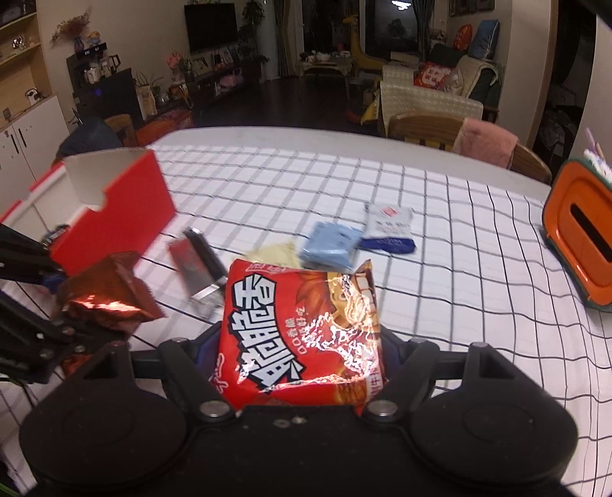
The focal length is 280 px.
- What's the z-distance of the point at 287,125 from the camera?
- 2420 millimeters
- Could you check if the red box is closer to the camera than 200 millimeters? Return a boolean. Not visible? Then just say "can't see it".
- false
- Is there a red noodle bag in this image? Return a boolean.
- true
